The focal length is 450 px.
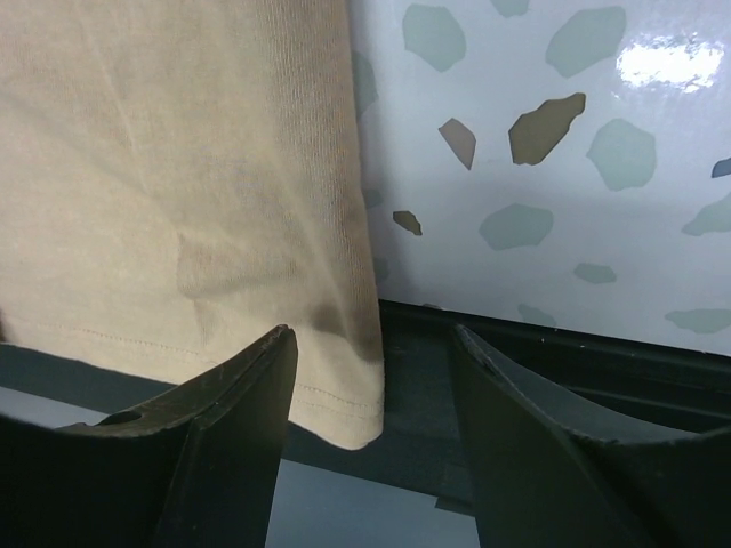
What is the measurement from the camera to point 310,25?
3.83 inches

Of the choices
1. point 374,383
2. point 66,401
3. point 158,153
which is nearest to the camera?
point 158,153

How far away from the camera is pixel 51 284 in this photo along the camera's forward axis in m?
0.19

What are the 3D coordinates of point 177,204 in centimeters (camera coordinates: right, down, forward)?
(-6.5, -2.5, 14.8)

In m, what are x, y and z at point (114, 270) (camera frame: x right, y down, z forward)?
(-0.101, -0.004, 0.173)

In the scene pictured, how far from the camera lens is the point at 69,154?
148 mm

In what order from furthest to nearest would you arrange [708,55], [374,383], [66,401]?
[66,401] > [374,383] > [708,55]

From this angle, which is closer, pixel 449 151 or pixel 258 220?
pixel 449 151

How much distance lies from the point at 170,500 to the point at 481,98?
10.1cm

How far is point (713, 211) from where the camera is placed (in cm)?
10.9

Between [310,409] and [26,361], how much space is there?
0.564 feet

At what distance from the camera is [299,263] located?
152mm

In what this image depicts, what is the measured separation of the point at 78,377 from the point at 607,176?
257 millimetres

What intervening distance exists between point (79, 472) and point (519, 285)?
0.390 feet

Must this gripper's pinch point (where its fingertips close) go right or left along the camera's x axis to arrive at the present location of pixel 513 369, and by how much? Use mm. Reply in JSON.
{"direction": "right", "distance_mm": 33}

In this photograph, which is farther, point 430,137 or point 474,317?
point 474,317

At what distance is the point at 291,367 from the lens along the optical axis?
5.52 inches

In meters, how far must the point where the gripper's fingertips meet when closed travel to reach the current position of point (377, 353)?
0.007

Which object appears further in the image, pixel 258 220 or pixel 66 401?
pixel 66 401

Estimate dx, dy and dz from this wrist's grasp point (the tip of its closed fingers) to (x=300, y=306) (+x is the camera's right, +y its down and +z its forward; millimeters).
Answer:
(-24, -9, 8)

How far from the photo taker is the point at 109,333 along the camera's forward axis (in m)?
0.20

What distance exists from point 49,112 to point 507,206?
0.14 metres

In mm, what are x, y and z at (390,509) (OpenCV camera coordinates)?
(8, 123, 240)

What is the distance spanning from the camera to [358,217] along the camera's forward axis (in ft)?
0.41

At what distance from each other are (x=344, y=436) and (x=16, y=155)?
0.508 ft

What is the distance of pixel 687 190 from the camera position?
0.351 feet

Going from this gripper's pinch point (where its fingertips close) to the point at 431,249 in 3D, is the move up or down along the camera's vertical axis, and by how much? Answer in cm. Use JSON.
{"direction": "up", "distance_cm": 2.7}
